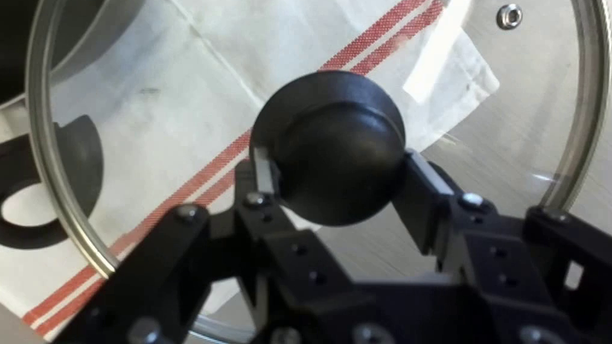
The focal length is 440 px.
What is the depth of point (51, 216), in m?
0.35
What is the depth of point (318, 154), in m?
0.15
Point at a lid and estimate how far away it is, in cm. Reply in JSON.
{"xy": [442, 2], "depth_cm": 29.1}
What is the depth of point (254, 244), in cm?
10.9
